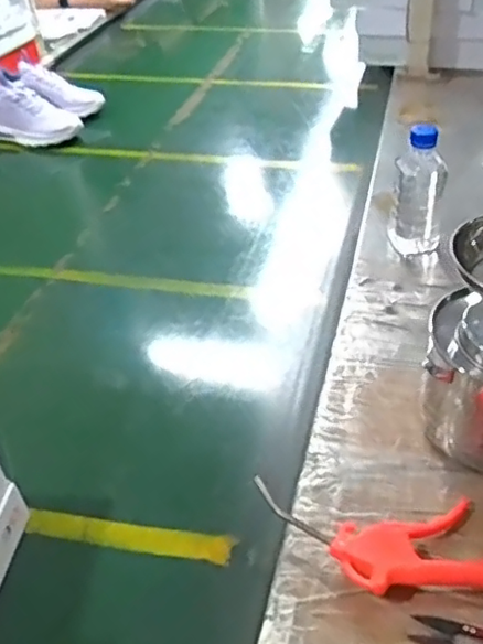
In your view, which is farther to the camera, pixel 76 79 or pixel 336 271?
pixel 76 79

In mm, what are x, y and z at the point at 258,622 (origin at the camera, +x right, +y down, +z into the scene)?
(14, 227, 513)

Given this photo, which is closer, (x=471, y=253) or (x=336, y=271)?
(x=471, y=253)

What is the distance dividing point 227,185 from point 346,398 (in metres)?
0.542

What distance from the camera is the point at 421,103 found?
1351 mm

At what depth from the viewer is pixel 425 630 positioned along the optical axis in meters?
0.491

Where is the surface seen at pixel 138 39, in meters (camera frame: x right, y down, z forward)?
(-0.300, -0.835, 1.970)

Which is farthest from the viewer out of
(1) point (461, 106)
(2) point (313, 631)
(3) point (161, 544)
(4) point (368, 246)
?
(1) point (461, 106)

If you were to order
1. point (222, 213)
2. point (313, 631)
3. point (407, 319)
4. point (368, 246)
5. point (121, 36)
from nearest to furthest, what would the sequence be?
point (313, 631), point (407, 319), point (368, 246), point (222, 213), point (121, 36)

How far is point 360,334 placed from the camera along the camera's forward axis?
0.750 metres

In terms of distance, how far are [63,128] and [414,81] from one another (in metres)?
0.731

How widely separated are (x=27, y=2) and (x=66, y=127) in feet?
1.516

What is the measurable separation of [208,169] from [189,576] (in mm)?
735

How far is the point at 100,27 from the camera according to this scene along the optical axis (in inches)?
73.79

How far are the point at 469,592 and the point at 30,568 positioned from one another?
0.362 meters

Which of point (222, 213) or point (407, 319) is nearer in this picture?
point (407, 319)

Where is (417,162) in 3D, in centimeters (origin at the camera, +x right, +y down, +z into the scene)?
(22.1, -20.0, 81.7)

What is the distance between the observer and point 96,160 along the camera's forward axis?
126.0 cm

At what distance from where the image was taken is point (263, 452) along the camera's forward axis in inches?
25.15

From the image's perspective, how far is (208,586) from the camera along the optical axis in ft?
1.838

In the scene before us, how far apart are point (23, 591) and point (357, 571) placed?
0.276 metres

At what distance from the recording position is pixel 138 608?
21.83 inches

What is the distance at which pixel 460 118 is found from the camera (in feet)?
4.424
